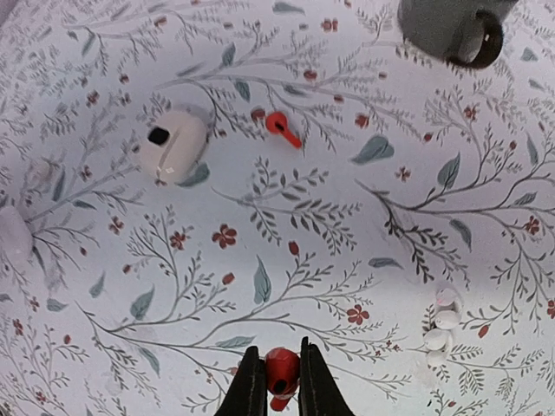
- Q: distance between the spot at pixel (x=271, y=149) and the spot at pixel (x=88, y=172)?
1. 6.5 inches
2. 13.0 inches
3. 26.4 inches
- 1
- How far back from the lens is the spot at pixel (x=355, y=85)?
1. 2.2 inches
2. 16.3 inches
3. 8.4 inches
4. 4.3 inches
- 3
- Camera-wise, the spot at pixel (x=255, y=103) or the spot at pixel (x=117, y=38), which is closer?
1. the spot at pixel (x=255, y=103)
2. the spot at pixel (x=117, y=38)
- 1
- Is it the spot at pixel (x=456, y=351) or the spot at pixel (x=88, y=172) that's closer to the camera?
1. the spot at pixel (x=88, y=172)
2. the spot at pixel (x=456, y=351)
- 2
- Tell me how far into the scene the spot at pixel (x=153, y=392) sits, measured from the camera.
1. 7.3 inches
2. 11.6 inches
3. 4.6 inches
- 1
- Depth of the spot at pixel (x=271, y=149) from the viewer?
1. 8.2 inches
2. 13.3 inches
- 1
